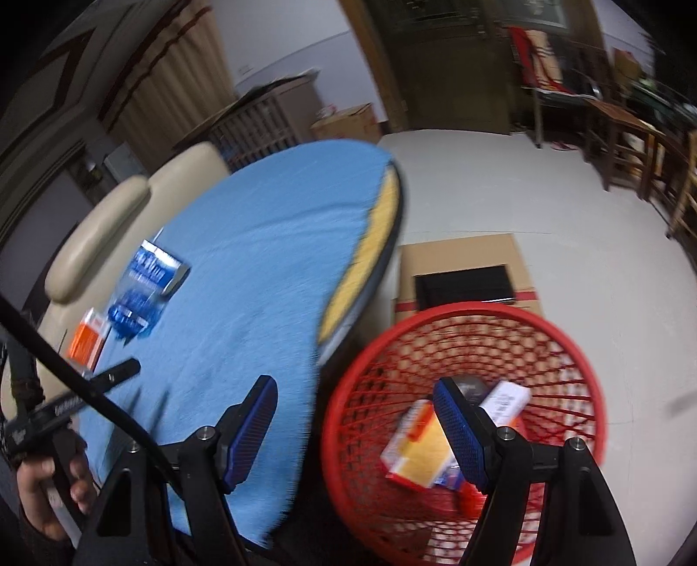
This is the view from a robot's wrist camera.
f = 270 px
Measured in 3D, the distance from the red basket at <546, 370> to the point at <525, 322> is 2 inches.
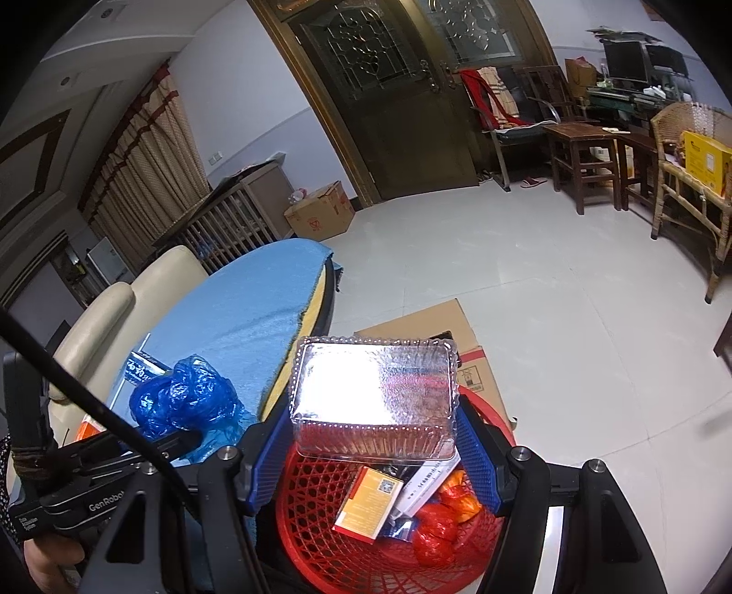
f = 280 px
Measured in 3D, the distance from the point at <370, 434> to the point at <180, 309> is 36 inches.
